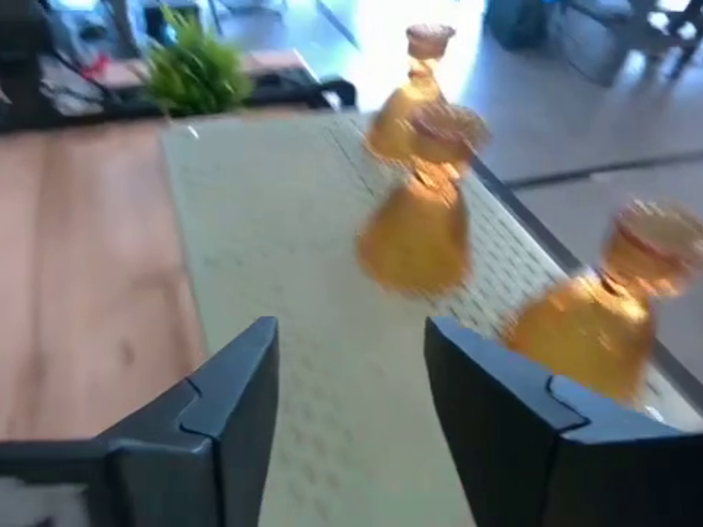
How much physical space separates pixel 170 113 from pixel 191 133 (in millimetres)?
160

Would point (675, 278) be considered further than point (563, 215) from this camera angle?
No

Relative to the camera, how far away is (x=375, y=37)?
308.5cm

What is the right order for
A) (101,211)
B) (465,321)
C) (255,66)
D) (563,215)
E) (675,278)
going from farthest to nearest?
1. (563,215)
2. (255,66)
3. (101,211)
4. (465,321)
5. (675,278)

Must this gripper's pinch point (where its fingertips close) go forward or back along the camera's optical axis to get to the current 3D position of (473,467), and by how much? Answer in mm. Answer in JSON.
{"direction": "back", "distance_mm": 25}

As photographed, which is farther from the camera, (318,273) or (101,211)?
(101,211)

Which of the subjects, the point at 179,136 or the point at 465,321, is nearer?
the point at 465,321

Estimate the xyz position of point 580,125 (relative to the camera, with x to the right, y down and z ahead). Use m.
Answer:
(1.184, -0.718, 2.549)

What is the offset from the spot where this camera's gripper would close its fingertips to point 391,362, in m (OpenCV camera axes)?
(0.017, 0.033, 0.136)

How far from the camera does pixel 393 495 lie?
8.17 inches

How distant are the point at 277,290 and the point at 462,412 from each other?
190 millimetres

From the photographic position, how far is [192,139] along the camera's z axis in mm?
357

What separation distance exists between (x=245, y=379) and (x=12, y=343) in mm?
394

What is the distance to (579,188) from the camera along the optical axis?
2137mm

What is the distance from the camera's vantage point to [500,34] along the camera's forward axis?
10.665ft

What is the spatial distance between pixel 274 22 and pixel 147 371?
3.228m

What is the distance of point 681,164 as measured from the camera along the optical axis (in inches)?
93.40

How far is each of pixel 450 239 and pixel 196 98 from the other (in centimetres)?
33.3

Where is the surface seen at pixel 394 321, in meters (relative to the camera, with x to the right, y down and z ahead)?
(0.023, 0.031, 0.262)

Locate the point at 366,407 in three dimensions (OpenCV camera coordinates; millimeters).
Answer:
(7, 69, 230)

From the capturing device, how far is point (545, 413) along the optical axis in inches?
2.59

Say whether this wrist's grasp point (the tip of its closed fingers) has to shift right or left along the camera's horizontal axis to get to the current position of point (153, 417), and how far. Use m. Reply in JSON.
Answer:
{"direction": "left", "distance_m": 0.029}

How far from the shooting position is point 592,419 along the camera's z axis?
2.53 inches

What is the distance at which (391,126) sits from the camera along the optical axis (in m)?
0.357

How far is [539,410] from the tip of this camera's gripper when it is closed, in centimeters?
4.9

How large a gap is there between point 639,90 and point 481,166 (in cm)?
148.2

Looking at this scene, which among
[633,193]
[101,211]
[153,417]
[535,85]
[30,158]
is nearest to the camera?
[153,417]
